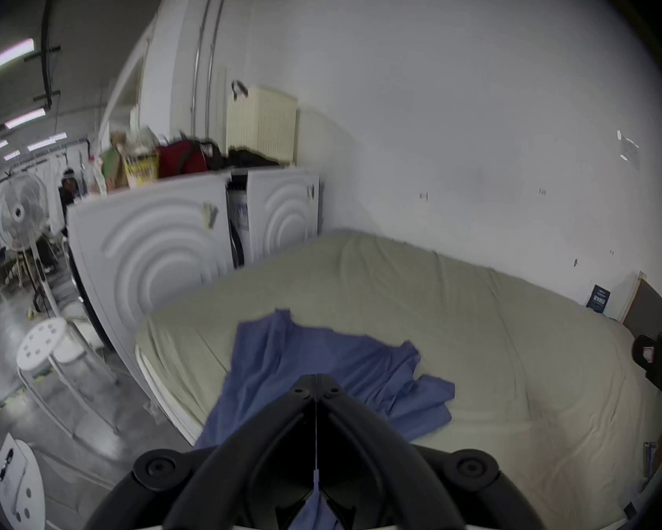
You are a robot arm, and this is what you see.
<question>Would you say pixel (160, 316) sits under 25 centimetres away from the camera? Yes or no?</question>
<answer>No</answer>
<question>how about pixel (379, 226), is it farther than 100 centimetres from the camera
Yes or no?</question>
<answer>Yes</answer>
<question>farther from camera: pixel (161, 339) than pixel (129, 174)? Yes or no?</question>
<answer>No</answer>
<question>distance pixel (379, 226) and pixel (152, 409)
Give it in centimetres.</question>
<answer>171.4 centimetres</answer>
